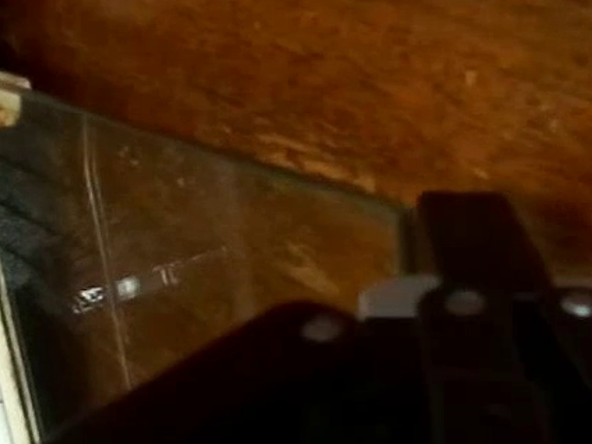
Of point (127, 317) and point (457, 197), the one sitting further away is point (127, 317).
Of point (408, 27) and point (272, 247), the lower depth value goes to point (408, 27).
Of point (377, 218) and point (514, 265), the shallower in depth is point (514, 265).
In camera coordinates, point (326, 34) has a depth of 19.4cm.
